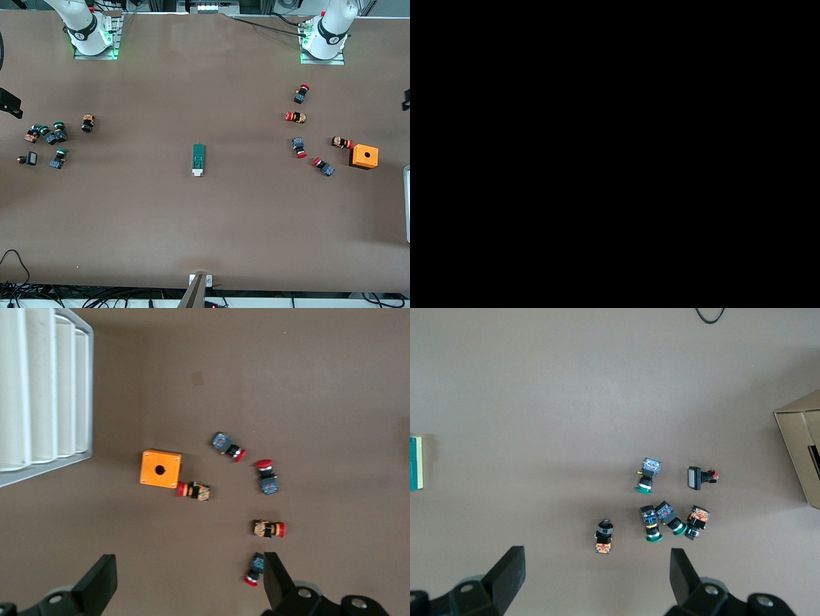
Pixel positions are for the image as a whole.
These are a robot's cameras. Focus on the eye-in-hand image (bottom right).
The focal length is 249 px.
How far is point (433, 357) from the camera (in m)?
0.541
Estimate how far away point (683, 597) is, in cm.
12.1
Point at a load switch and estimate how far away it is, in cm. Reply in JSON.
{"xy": [416, 463], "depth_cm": 55.2}
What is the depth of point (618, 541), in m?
0.600
